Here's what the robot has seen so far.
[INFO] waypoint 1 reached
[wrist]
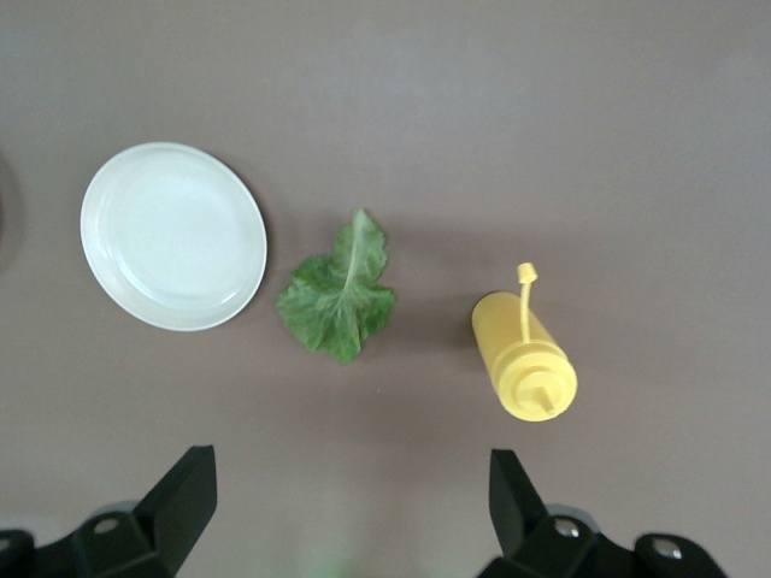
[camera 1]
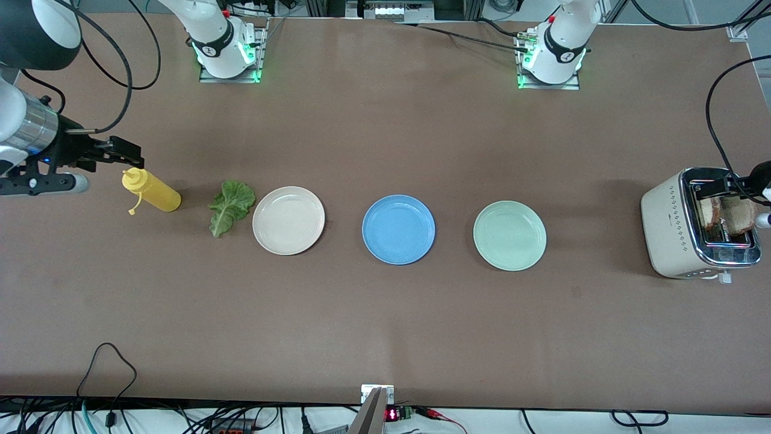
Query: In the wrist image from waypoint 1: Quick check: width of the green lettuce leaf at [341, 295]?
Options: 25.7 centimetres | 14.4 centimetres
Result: 14.4 centimetres
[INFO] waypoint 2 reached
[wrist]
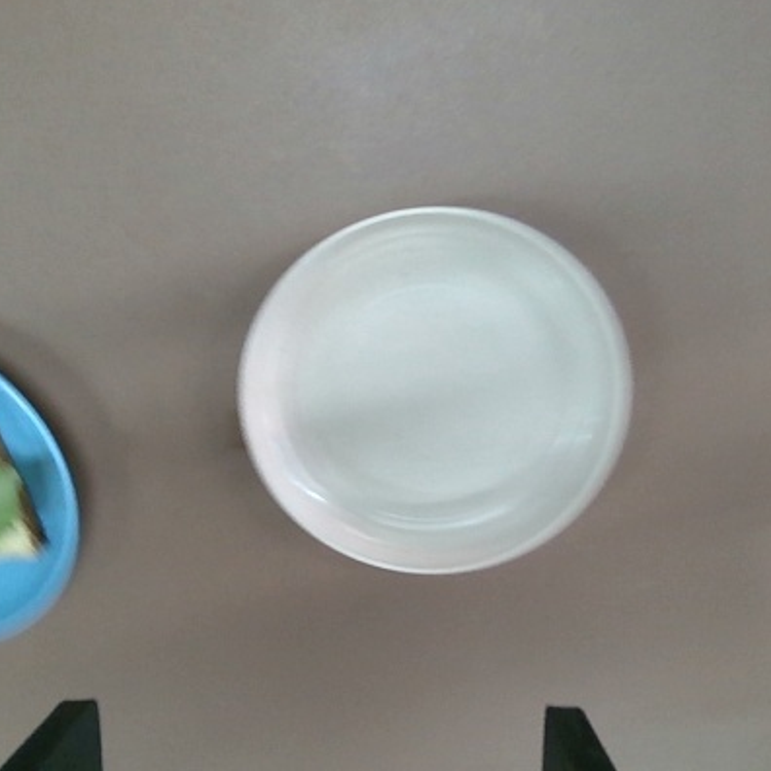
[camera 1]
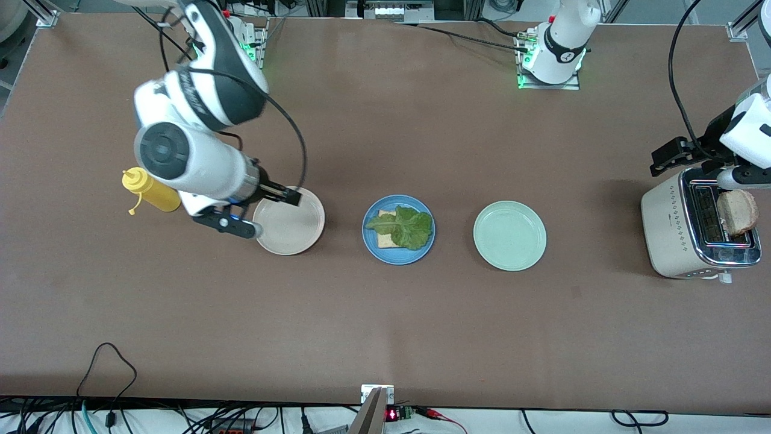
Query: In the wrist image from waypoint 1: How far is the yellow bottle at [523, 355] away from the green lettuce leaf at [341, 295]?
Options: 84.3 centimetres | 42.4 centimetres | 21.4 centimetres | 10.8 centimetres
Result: 21.4 centimetres
